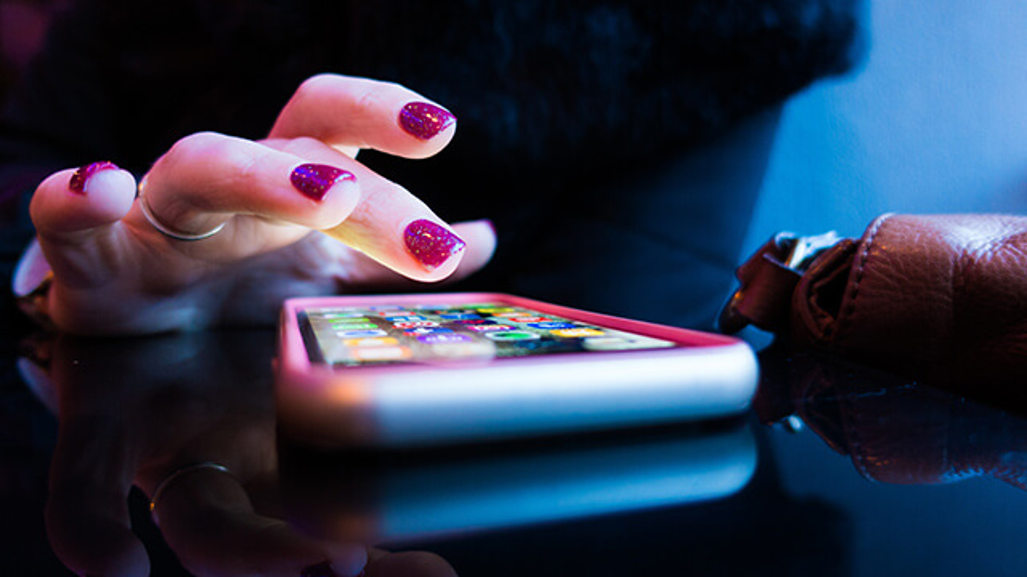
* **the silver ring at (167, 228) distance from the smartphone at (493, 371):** 11.4 cm.
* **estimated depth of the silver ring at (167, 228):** 17.2 cm.
